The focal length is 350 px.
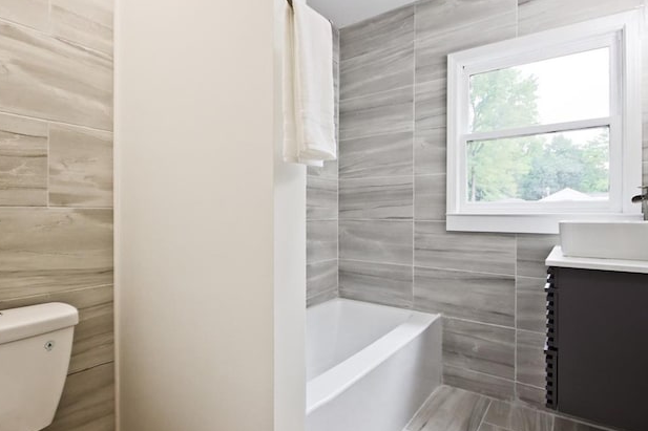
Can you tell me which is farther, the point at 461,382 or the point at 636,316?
the point at 461,382

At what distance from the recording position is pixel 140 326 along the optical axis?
4.40 ft

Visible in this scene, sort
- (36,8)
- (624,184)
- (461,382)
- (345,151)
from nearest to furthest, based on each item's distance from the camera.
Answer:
(36,8) < (624,184) < (461,382) < (345,151)

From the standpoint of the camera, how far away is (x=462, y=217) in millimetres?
2138

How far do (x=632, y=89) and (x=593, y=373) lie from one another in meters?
1.39

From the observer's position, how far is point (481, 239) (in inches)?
82.5

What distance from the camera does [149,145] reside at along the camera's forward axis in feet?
4.26

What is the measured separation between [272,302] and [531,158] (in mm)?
1812

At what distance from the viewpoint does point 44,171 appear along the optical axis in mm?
1222

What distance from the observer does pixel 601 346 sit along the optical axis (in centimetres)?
115

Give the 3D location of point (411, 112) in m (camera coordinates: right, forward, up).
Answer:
(0.58, 2.33, 0.69)

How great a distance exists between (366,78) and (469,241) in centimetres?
135

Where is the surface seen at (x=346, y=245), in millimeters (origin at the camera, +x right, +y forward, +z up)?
(166, 2642, -230)

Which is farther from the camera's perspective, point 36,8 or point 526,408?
point 526,408

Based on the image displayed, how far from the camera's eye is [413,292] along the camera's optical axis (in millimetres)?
2341

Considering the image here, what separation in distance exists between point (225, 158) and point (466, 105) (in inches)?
68.5

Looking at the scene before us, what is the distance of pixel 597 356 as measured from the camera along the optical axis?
3.79ft

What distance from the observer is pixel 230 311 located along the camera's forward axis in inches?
41.5

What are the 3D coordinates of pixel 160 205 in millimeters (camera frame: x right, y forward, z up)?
(-595, 1259, 38)

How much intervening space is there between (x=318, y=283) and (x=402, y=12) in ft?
6.44

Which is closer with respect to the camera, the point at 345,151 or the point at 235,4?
the point at 235,4

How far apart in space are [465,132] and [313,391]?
1750mm

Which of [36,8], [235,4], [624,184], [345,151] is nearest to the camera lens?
[235,4]
